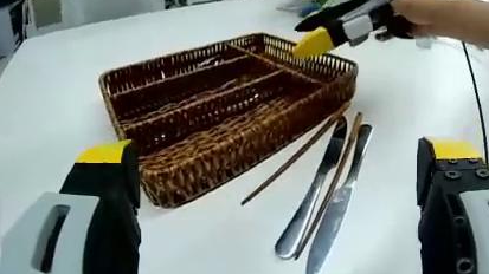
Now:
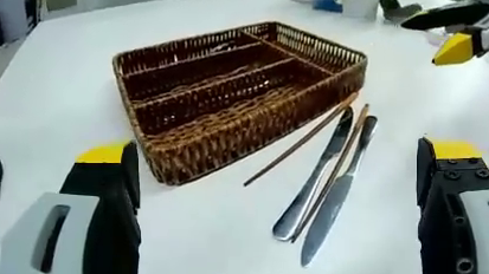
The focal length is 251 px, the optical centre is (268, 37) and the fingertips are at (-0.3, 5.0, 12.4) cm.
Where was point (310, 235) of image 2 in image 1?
[313, 251]
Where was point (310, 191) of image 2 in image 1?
[310, 206]
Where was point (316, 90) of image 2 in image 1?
[308, 102]
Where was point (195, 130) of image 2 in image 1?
[187, 149]
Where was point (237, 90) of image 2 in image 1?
[227, 106]
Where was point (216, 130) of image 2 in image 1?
[208, 150]
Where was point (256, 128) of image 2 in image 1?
[249, 144]
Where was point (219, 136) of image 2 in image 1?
[212, 156]
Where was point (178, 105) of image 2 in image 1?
[168, 124]
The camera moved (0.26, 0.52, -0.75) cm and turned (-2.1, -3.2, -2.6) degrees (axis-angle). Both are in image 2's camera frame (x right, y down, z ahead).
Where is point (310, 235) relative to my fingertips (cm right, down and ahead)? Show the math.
Match in image 1: (313, 251)
Lens distortion: too large to triangulate
Depth ~ 15.7 cm
Right of the camera ~ 3.4 cm
Down from the camera ~ 16.4 cm
From the fingertips = (right, down, depth) - fingertips = (3.4, 16.4, 15.7) - (-0.3, 5.0, 12.4) = (3.7, 11.4, 3.3) cm
Between the fingers? no
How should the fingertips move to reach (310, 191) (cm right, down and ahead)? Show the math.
Match in image 1: (310, 206)
Lens distortion: too large to triangulate
Depth ~ 20.3 cm
Right of the camera ~ 4.0 cm
Down from the camera ~ 14.6 cm
From the fingertips = (right, down, depth) - fingertips = (4.0, 14.6, 20.3) - (-0.3, 5.0, 12.4) = (4.3, 9.6, 7.9) cm
Between the fingers? no
